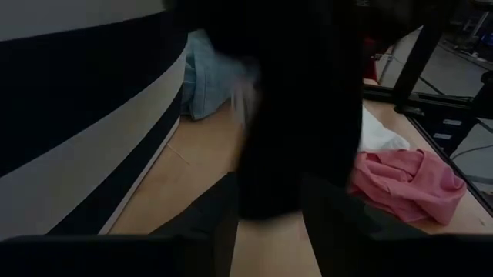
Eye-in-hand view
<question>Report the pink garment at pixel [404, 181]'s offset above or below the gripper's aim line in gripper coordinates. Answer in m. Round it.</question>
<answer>0.12 m down</answer>
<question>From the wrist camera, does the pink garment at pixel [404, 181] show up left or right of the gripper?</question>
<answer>right</answer>
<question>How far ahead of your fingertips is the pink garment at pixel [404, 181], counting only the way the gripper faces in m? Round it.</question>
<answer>roughly 0.21 m</answer>
